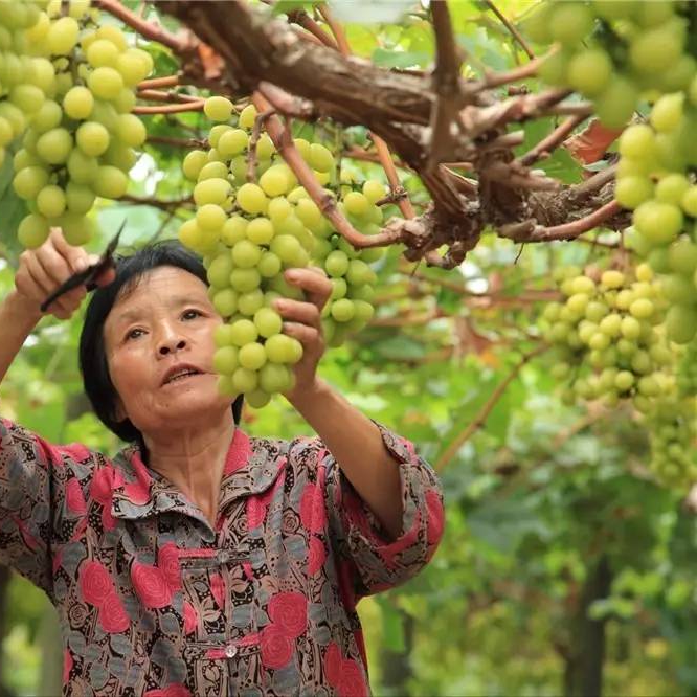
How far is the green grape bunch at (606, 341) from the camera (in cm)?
216.8
